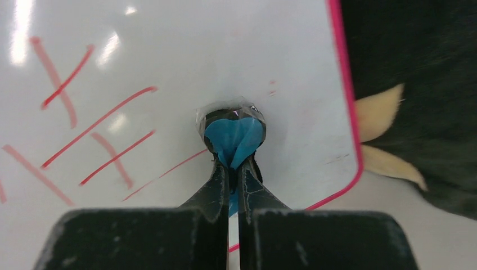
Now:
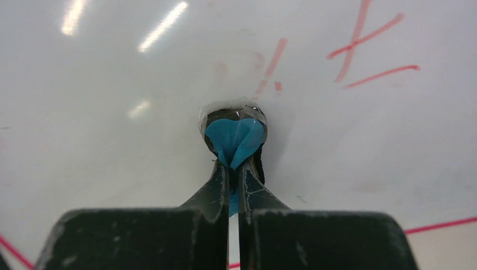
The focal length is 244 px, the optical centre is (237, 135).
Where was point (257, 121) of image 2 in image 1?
moved
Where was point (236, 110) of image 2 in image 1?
moved
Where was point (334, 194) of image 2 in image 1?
hidden
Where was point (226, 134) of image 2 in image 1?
moved
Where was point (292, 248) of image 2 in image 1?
on the gripper
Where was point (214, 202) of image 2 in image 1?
on the gripper
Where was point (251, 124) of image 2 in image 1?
moved
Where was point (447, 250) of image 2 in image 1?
hidden
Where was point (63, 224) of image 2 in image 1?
on the gripper
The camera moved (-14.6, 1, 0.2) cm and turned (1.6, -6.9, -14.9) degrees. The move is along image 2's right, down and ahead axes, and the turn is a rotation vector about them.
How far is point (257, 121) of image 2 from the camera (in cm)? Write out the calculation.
In image 1: it moved, so can't triangulate
Depth ≈ 12.7 cm
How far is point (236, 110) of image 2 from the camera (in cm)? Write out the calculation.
In image 1: it moved, so can't triangulate
Depth ≈ 13.2 cm
